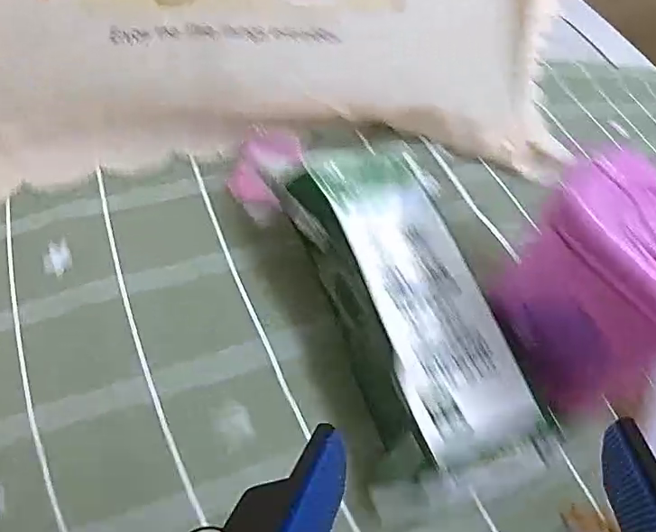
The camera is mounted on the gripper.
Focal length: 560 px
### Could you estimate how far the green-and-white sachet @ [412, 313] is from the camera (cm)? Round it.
21cm

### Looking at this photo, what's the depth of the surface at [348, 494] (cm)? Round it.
19cm

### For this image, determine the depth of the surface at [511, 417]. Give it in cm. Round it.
20cm

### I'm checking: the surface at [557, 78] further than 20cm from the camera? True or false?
true

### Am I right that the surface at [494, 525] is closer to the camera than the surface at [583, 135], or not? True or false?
true

